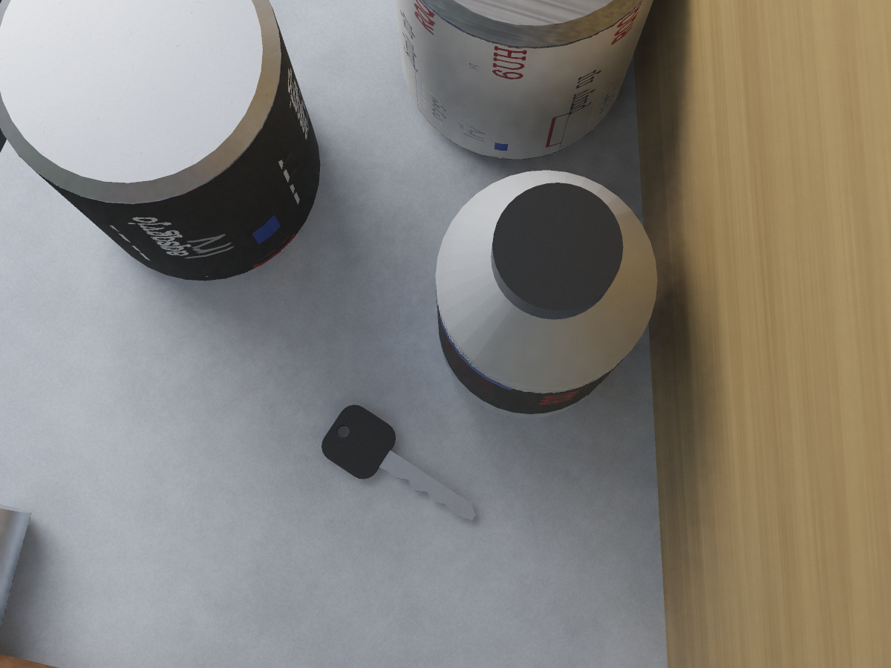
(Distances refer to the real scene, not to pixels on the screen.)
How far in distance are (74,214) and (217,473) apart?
0.318 feet

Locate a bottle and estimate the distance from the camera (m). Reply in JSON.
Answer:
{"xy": [541, 291], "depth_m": 0.310}

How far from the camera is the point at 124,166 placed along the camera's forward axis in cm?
33.1

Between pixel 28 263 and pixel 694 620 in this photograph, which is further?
pixel 28 263

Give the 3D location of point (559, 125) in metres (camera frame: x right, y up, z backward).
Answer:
(0.034, 0.063, -0.410)

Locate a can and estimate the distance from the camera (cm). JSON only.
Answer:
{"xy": [163, 125], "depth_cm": 33.2}

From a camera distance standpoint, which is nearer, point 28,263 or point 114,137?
point 114,137

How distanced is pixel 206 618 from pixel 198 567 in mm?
16

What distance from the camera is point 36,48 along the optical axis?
0.34 meters

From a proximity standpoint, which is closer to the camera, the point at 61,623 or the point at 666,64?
the point at 666,64

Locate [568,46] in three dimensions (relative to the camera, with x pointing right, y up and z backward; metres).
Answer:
(0.031, 0.072, -0.341)

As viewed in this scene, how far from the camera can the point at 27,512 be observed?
1.366 feet

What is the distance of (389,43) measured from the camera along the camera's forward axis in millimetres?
450

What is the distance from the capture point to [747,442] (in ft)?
0.97

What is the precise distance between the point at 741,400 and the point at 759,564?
0.120 ft

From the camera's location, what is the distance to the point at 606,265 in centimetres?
31.1

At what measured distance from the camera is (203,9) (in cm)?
33.7

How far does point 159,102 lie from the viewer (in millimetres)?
333

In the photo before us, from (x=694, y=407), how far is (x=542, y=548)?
0.09 meters
